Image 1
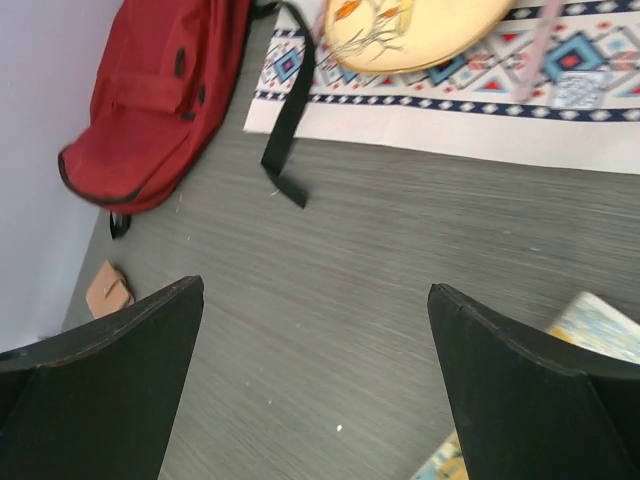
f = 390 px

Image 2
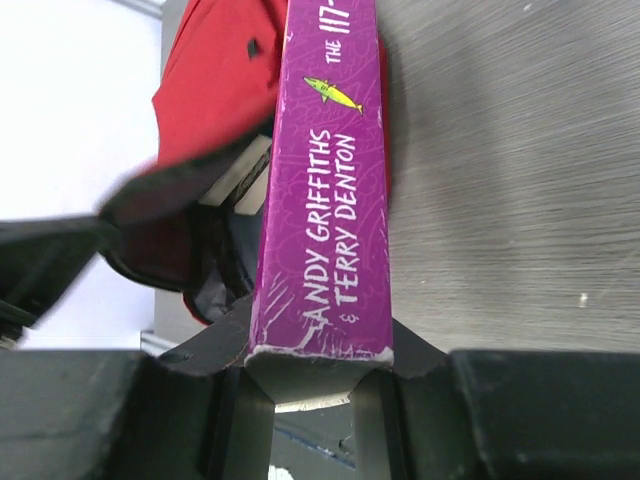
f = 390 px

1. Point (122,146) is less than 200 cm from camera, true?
Yep
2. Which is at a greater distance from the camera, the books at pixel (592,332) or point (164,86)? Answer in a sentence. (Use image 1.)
Between point (164,86) and the books at pixel (592,332), the one that lies farther from the camera is point (164,86).
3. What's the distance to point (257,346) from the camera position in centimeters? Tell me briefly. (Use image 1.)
The scene depth at point (257,346) is 39.4 cm.
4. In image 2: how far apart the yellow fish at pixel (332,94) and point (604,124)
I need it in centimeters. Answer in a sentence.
The straight-line distance between the yellow fish at pixel (332,94) and point (604,124) is 21.2 cm.
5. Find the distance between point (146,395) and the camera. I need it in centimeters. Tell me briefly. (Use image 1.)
Point (146,395) is at a depth of 10.1 cm.
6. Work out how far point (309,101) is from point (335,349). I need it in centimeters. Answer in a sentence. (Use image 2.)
A string stretched from point (309,101) to point (335,349) would measure 5.3 cm.
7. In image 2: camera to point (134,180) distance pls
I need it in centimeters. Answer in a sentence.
By my estimate, point (134,180) is 26.3 cm from the camera.
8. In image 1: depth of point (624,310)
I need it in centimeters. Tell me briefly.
The distance between the lens and point (624,310) is 22.6 cm.
